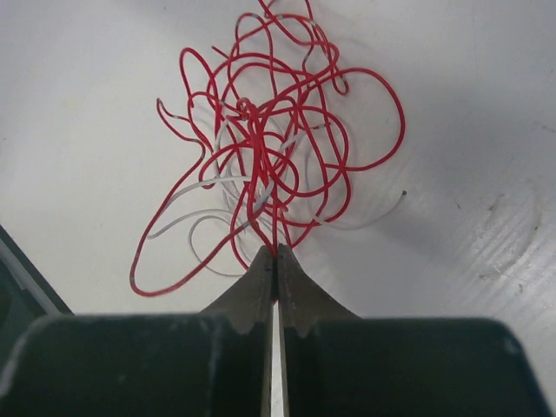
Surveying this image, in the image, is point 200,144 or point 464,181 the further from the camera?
point 200,144

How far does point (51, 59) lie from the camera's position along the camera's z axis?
10.50 inches

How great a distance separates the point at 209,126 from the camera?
0.664 feet

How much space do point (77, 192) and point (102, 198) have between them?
28mm

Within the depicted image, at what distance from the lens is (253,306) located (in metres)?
0.083

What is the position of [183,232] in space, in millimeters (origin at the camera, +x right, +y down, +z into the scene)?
(-60, 12, 215)

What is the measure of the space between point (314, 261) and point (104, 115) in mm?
184

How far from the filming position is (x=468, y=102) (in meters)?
0.143

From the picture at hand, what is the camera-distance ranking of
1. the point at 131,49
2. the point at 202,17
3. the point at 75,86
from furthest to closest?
the point at 75,86
the point at 131,49
the point at 202,17

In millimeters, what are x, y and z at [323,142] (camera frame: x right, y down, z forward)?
(23, -36, 172)

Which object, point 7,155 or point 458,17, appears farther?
point 7,155

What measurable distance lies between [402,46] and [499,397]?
0.524ft

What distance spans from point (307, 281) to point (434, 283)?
8.1 centimetres

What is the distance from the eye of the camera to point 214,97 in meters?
0.199

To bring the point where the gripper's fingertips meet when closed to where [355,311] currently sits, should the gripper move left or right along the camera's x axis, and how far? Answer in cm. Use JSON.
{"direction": "right", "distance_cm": 4.0}

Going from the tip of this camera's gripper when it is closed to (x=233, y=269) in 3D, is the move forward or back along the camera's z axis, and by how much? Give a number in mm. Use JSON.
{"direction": "forward", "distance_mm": 50}

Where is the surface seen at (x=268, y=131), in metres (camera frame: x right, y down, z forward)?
(-0.006, -0.044, 0.183)

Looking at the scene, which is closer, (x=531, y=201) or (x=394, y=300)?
(x=531, y=201)

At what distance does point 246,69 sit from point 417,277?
0.465 ft

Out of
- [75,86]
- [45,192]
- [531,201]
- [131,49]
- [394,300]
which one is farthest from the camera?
[45,192]

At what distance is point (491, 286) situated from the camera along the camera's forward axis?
142mm

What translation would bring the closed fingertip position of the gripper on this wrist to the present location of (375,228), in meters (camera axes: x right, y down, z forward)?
(0.048, -0.010, 0.013)

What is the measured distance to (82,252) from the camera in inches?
10.26

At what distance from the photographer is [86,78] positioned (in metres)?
0.250

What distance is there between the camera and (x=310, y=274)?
0.178 metres

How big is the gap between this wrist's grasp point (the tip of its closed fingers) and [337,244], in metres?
0.038

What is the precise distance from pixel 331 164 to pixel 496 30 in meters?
0.087
